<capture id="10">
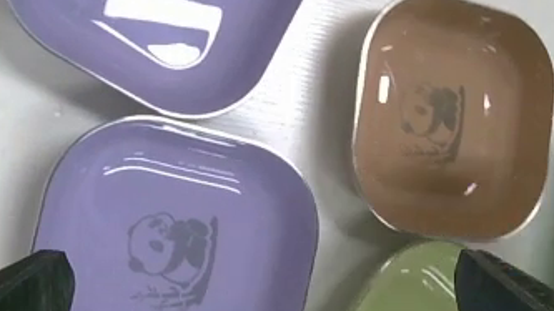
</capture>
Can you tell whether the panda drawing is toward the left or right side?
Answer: Left.
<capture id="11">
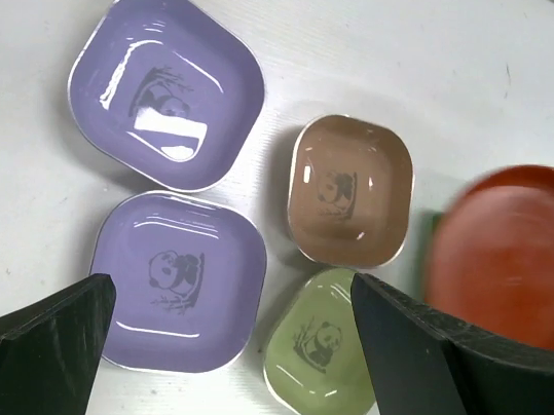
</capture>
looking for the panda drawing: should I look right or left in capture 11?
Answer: Left.
